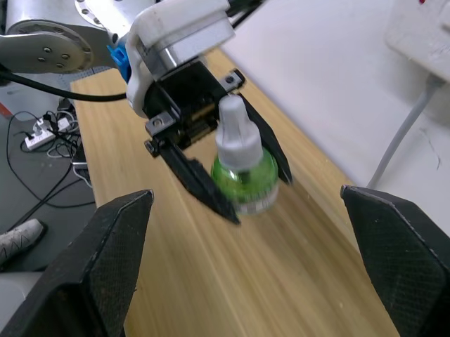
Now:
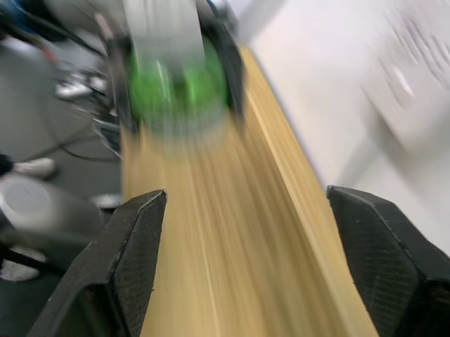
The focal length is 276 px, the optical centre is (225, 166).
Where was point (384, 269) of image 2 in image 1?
on the gripper
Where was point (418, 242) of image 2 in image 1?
on the gripper
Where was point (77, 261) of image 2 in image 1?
on the gripper
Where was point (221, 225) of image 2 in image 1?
[247, 283]
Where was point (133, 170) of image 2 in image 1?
hidden
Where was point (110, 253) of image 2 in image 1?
on the gripper
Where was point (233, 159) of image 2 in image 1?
hidden
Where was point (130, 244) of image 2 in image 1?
on the gripper
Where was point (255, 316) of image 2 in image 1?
out of view
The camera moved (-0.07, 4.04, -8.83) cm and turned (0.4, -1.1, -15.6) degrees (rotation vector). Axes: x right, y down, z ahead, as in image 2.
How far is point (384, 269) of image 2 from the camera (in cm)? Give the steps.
In image 1: it moves with the camera, so can't triangulate
Depth ≈ 6.9 cm
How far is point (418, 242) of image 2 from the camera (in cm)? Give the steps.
In image 1: it moves with the camera, so can't triangulate
Depth ≈ 6.4 cm
